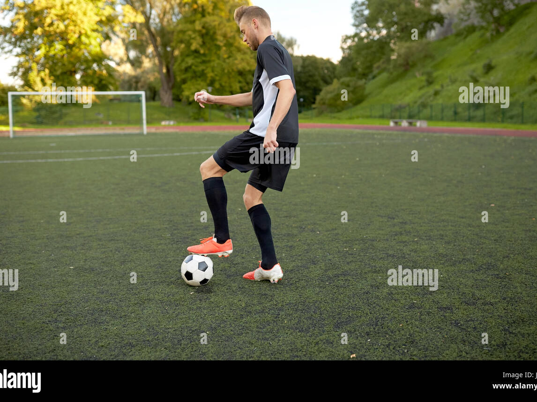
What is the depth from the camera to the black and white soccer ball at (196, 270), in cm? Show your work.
Edge pixels: (180, 270), (213, 270)
True span parallel to the image plane ≈ 24.2 cm
Span in the image = 213 − 180 = 33 px
Focal length ≈ 490 px
Depth = focal length × true span ÷ span in the image = 490 × 24.2 ÷ 33 = 359.3 cm
